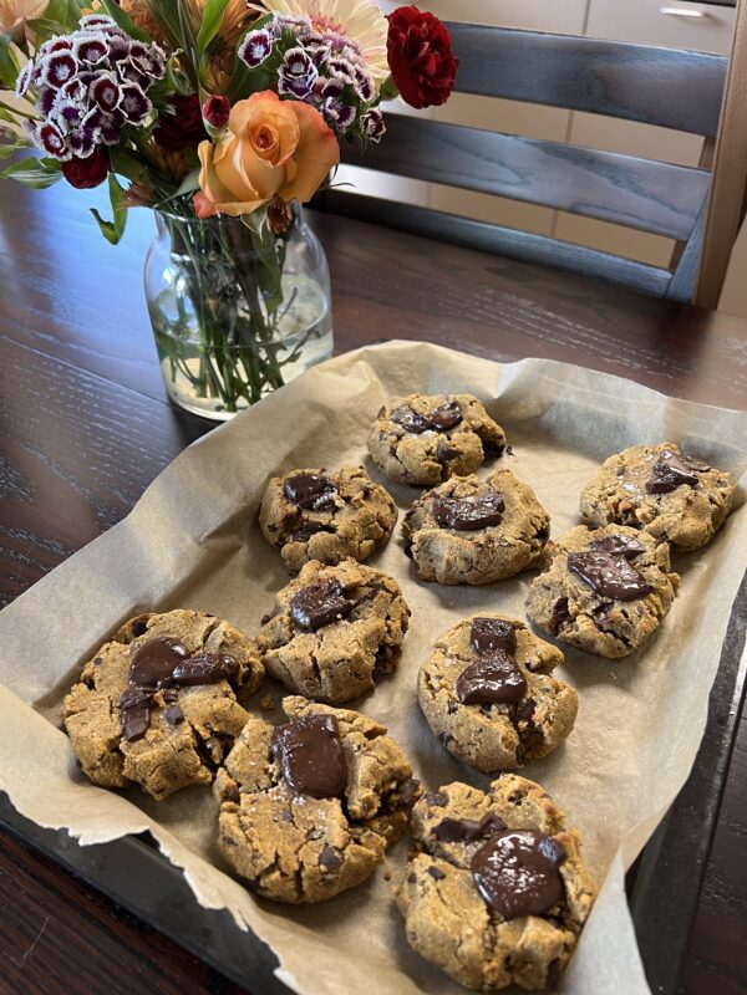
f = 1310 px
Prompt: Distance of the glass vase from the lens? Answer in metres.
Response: In camera coordinates, the glass vase has a depth of 0.787 m.

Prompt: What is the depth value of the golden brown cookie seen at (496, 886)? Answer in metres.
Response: Measured from the camera, the golden brown cookie seen at (496, 886) is 0.578 m away.

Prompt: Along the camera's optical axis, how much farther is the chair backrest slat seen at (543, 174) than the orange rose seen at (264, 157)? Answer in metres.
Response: Subtracting the depth of the orange rose seen at (264, 157) from that of the chair backrest slat seen at (543, 174) gives 0.397 m.

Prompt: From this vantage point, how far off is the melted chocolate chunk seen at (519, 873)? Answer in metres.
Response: Judging by eye, the melted chocolate chunk seen at (519, 873) is 0.580 m from the camera.

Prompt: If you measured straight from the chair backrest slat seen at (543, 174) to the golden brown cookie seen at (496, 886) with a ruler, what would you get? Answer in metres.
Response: Going straight from the chair backrest slat seen at (543, 174) to the golden brown cookie seen at (496, 886) covers 0.647 m.

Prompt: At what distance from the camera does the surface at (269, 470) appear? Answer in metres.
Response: In this image, the depth of the surface at (269, 470) is roughly 0.816 m.

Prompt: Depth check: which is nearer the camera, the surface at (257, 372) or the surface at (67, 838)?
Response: Of the surface at (257, 372) and the surface at (67, 838), the camera is closer to the surface at (67, 838).

